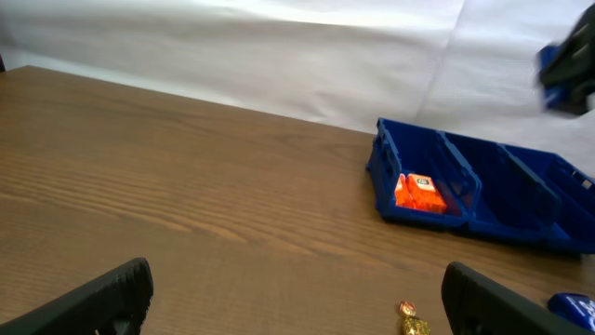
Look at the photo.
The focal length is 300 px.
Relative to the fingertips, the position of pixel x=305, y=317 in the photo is lower.
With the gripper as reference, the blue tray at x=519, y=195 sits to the right.
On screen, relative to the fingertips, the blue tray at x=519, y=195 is higher.
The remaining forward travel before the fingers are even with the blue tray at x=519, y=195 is 11.7 inches.
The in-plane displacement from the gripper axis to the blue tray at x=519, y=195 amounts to 11.5 inches right and 5.6 inches down.
